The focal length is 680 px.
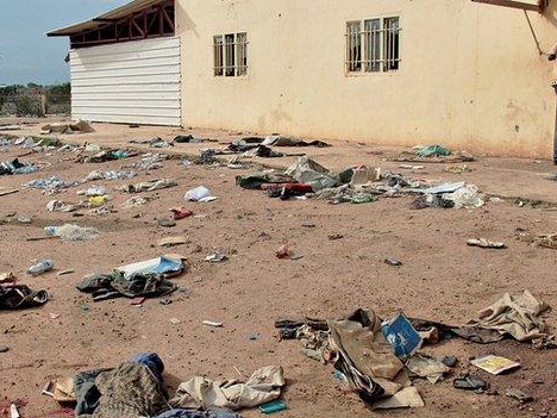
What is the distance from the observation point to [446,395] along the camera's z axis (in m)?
3.22

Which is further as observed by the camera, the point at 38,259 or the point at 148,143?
the point at 148,143

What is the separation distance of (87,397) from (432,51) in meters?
9.33

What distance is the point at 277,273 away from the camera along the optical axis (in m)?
5.00

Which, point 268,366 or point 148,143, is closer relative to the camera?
point 268,366

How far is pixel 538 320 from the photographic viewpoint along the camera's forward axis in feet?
12.6

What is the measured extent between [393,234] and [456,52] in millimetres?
6036

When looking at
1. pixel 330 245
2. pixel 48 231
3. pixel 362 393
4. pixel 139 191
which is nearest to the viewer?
pixel 362 393

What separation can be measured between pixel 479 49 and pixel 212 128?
7.54 meters

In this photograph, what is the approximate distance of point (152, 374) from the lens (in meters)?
3.23

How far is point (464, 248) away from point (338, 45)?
27.3ft

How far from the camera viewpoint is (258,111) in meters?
14.9

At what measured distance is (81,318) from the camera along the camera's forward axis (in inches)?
171

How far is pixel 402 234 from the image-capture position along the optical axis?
567cm

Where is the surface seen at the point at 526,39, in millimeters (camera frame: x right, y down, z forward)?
(3541, -2413, 9762)

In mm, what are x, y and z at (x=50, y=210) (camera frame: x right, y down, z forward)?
(-2619, 14, 7723)

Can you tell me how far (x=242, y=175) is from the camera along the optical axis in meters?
8.66

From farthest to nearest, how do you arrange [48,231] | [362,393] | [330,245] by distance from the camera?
1. [48,231]
2. [330,245]
3. [362,393]

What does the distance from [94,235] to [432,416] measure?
4195 millimetres

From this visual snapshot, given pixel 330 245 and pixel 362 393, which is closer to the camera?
pixel 362 393

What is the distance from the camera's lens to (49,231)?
6.51 metres

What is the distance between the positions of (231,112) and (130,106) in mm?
4890

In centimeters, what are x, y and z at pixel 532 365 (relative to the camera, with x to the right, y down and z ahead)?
(128, 78, 343)
